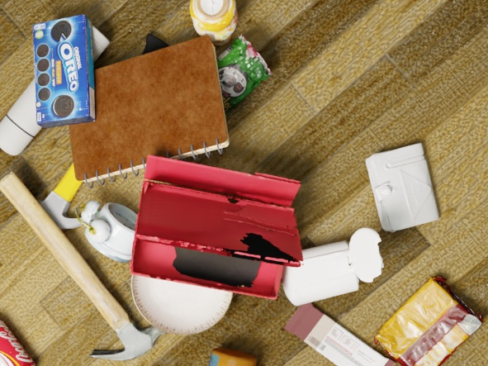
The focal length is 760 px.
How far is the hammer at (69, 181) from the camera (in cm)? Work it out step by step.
Opposite edges: (167, 45), (54, 222)
Real size across the line of sight ≈ 31.2 cm
Size in the image = √((167 − 54)² + (222 − 45)²) = 210 px
Depth = focal length × real size ÷ size in the image = 760 × 31.2 ÷ 210 = 112.9 cm
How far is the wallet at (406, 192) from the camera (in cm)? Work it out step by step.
Opposite edges: (393, 149), (413, 226)
Real size across the line of sight ≈ 11.3 cm
Size in the image = √((413 − 393)² + (226 − 149)²) = 80 px
Depth = focal length × real size ÷ size in the image = 760 × 11.3 ÷ 80 = 107.3 cm
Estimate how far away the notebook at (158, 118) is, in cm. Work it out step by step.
Opposite edges: (68, 128), (220, 90)
Real size across the line of sight ≈ 21.8 cm
Size in the image = √((220 − 68)² + (128 − 90)²) = 157 px
Depth = focal length × real size ÷ size in the image = 760 × 21.8 ÷ 157 = 105.5 cm
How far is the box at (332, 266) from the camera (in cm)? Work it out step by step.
Opposite edges: (282, 288), (379, 251)
Real size across the line of sight ≈ 14.3 cm
Size in the image = √((379 − 282)² + (288 − 251)²) = 104 px
Depth = focal length × real size ÷ size in the image = 760 × 14.3 ÷ 104 = 104.5 cm
